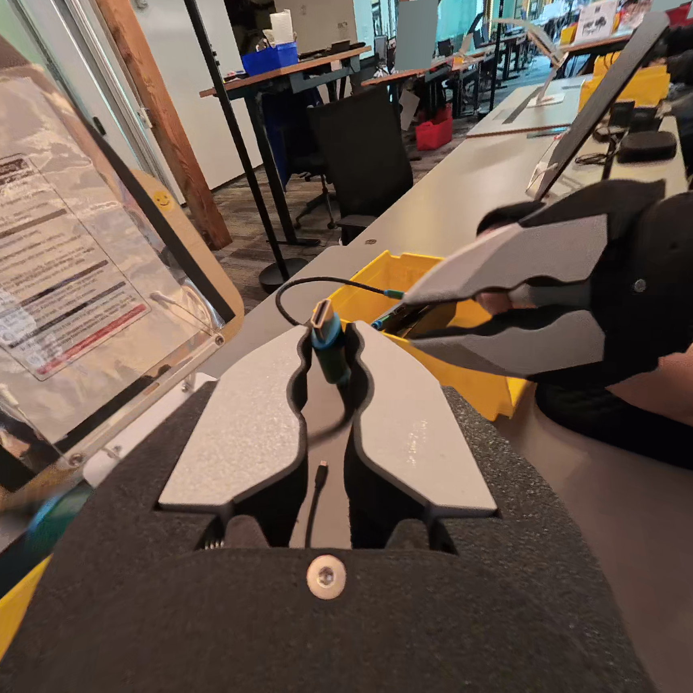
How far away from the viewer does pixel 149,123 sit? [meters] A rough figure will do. 2.37 meters
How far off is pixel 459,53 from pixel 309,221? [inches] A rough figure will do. 132 inches
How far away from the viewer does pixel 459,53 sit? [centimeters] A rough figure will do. 430 centimeters
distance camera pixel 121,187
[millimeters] 352 millimeters
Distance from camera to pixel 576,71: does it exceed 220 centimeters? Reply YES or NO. YES
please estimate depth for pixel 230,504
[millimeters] 62 millimeters
